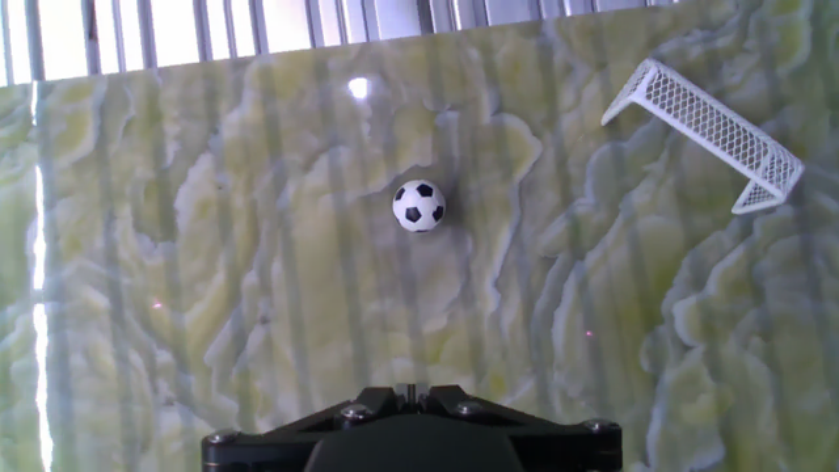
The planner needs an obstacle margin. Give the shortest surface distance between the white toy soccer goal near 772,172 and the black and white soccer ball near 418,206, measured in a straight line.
~11.1 cm
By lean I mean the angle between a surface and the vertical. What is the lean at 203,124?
~90°
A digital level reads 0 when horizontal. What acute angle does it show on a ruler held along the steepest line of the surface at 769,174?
~17°
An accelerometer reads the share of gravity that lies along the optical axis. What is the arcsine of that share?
~85°
